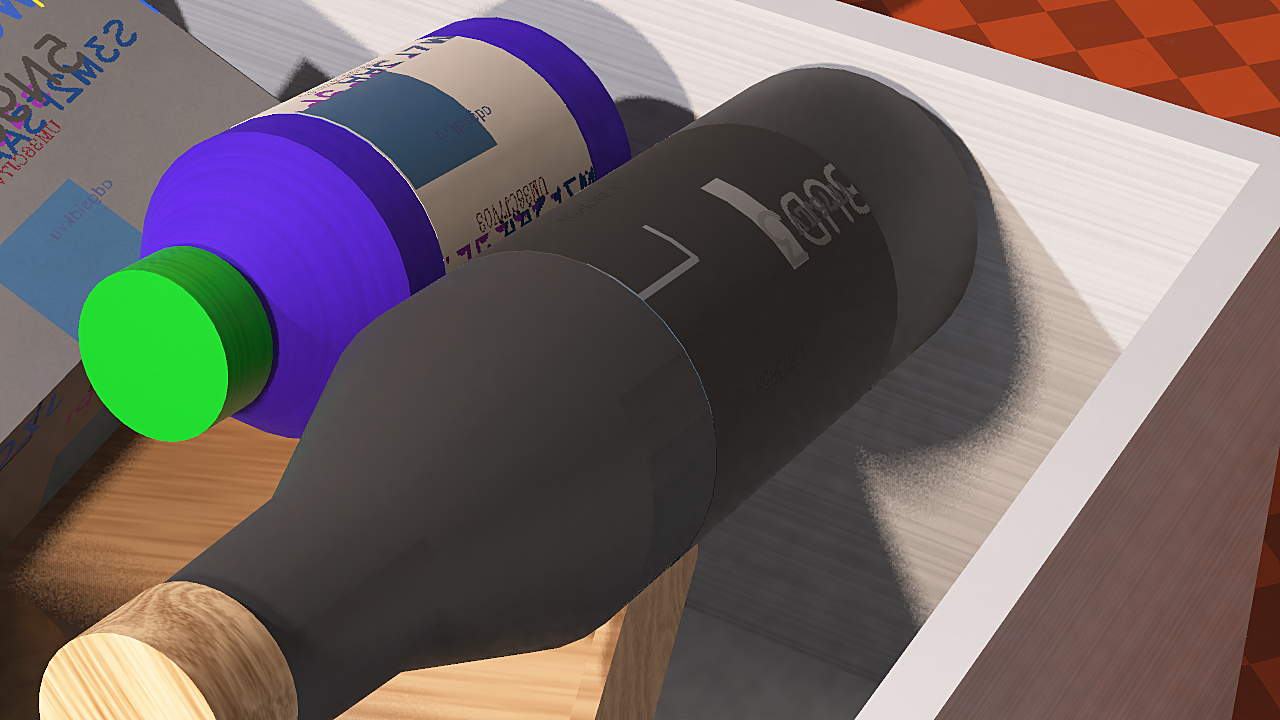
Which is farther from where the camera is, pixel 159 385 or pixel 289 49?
pixel 289 49

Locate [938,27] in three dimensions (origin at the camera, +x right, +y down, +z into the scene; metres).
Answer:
(0.087, -0.097, 0.893)

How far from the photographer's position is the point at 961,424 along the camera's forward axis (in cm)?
62.2

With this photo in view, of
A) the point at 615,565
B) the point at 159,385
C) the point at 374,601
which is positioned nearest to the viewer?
the point at 374,601

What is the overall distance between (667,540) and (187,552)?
0.540 feet

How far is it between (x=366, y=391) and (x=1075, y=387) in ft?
0.631

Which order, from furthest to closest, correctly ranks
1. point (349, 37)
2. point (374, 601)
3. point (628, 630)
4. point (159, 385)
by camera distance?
point (349, 37), point (628, 630), point (159, 385), point (374, 601)

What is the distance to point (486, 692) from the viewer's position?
22.68 inches

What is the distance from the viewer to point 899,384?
62.5cm

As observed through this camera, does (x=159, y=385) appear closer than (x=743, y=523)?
Yes

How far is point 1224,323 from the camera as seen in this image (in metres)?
0.521

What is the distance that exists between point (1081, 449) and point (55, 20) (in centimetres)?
22.9

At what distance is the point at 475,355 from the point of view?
45.8 centimetres

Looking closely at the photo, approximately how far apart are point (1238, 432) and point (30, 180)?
23.0cm

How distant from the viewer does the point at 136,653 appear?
39.6 centimetres

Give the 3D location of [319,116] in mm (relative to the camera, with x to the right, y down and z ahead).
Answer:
(-56, -42, 529)

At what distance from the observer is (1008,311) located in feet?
1.964

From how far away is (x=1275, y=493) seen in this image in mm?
734

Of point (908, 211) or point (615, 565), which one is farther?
point (908, 211)

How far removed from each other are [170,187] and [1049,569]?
16.6 centimetres

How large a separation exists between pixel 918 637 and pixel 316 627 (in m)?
0.095

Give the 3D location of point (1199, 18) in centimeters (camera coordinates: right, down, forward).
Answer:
(16.5, -10.0, 89.6)

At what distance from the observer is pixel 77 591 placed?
0.605 meters
